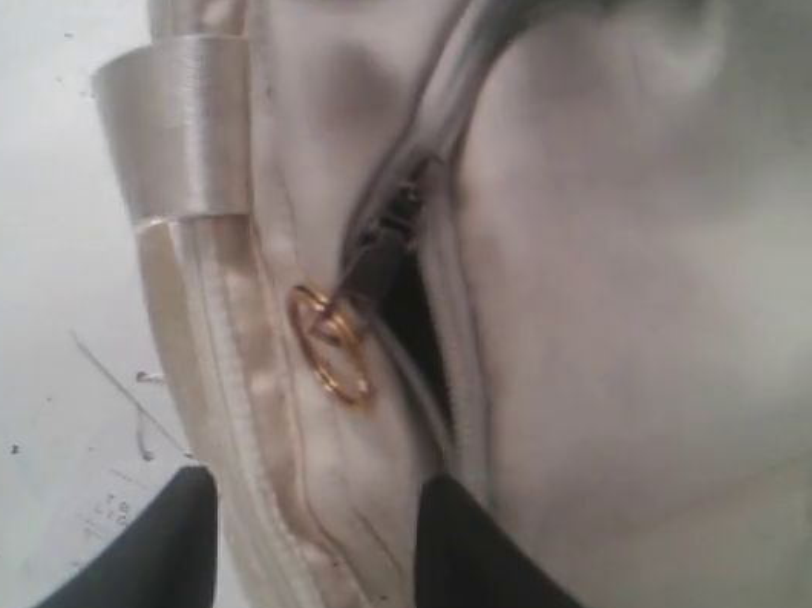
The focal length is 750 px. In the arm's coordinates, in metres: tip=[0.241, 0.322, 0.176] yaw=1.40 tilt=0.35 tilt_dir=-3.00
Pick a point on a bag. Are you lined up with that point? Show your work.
Bag: at (480, 238)
Going straight down, the gripper lands at: (333, 475)
Error right in the image ≈ 0.028 m
Error up in the image ≈ 0.049 m
Image right, in the arm's axes = (cos(yaw), sin(yaw)) = (cos(1.40), sin(1.40)) = (0.170, 0.985)
Image up, in the arm's axes = (-sin(yaw), cos(yaw)) = (-0.985, 0.170)
Move = error right × image right + error up × image up = 0.028 × (0.170, 0.985) + 0.049 × (-0.985, 0.170) = (-0.044, 0.036) m
Target = tip + move = (0.241, 0.322) + (-0.044, 0.036) = (0.197, 0.358) m
Distance to move = √((-0.044)² + 0.036²) = 0.057 m
Lined up (within 0.02 m)? 0.057 ≥ 0.02, so no
